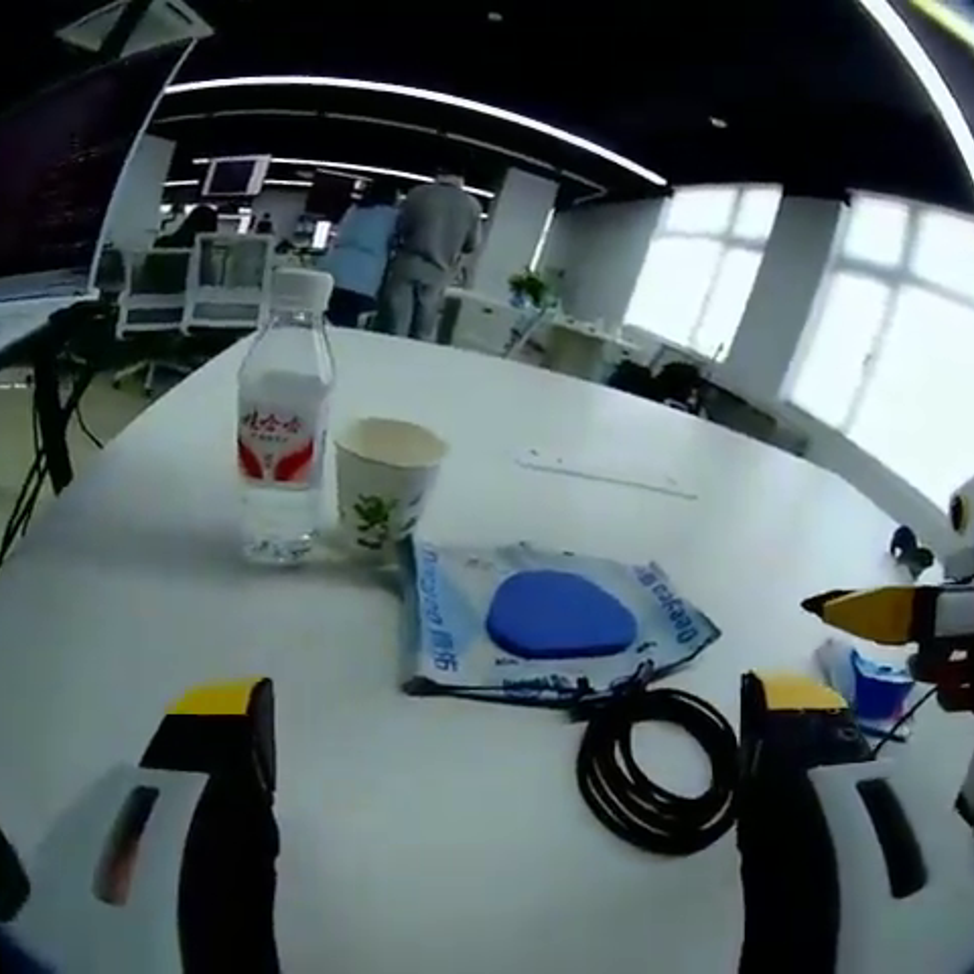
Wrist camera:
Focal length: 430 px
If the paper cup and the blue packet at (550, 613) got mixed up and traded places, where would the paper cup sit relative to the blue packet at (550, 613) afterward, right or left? Right.
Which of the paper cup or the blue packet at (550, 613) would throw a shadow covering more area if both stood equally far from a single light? The blue packet.
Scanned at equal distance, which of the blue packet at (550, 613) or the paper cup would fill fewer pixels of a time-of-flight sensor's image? The paper cup.
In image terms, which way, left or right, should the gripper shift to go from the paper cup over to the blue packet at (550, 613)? Right.
